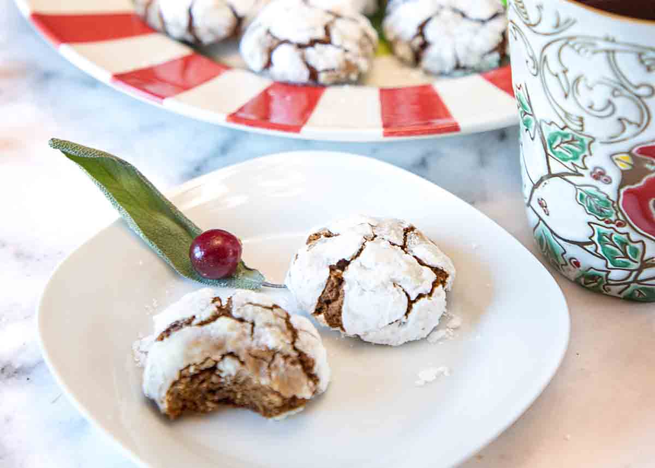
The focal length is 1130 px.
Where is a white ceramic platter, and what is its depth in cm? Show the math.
Location: (360, 372)
Edge pixels: (38, 324), (564, 332)
Size in pixels = √((564 - 38)² + (332 - 324)²) = 526 px
Physical size ≈ 14.0 cm
Depth = focal length · physical size / size in pixels = 1130 · 14.0 / 526 = 30.1 cm
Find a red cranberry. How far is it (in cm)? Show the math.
Location: (215, 254)
Edge pixels: (191, 261), (240, 246)
Size in pixels = √((240 - 191)² + (261 - 246)²) = 51 px
Physical size ≈ 1.4 cm
Depth = focal length · physical size / size in pixels = 1130 · 1.4 / 51 = 31.0 cm
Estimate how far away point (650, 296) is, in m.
0.322
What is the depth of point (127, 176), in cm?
33.4
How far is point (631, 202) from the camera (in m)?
0.295
